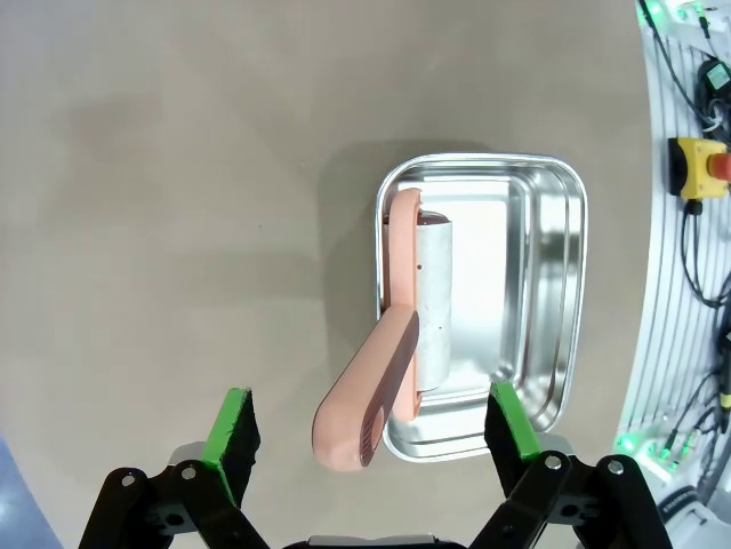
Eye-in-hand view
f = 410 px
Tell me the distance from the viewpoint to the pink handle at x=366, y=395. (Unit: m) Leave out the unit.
0.131
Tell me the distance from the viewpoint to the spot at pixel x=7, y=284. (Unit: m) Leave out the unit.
0.235
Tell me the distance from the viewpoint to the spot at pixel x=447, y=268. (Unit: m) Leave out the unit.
0.229
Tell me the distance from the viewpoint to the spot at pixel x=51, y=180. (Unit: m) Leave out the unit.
0.224
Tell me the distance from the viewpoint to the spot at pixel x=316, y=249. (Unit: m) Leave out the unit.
0.261
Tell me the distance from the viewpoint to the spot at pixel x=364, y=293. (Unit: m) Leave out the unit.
0.272
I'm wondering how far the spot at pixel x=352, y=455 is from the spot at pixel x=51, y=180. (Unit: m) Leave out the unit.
0.268
